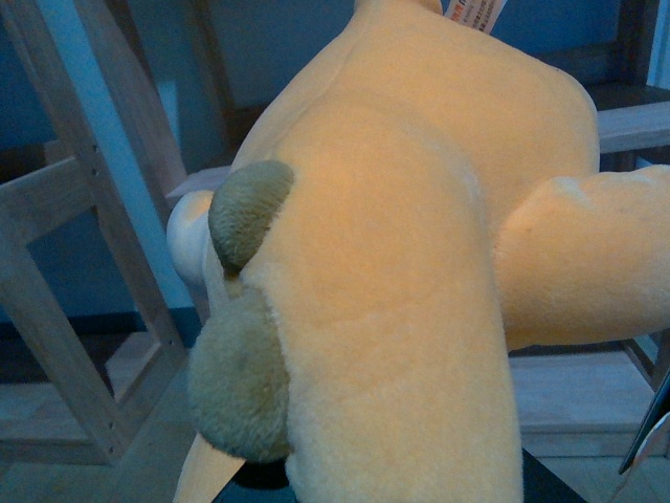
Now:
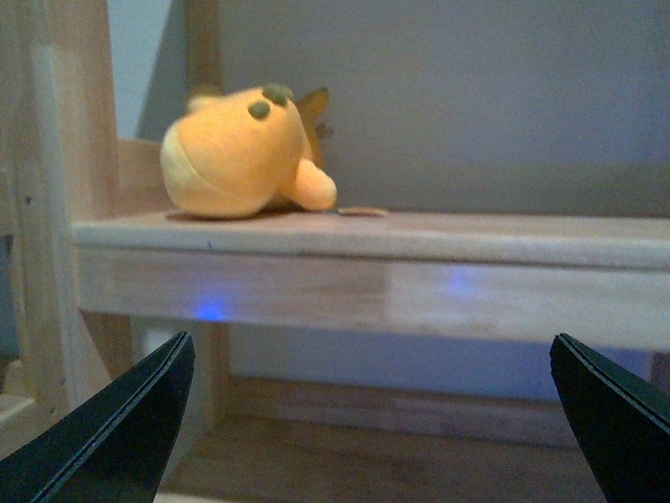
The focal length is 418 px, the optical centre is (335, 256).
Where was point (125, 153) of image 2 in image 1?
out of view
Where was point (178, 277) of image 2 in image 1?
out of view
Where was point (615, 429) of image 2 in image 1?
on the gripper
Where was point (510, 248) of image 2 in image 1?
out of view
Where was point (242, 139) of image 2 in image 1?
out of view
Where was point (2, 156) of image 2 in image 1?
out of view
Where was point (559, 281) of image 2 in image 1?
out of view
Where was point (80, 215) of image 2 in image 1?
out of view
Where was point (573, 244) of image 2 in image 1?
out of view
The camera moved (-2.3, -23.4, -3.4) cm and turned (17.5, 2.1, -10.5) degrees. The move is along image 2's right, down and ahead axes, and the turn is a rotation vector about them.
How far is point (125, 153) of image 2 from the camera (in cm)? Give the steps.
Match in image 1: out of view, so can't triangulate
Depth by eye ≈ 38.5 cm
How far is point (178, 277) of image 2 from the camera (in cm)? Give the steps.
Match in image 1: out of view, so can't triangulate
Depth by eye ≈ 31.7 cm
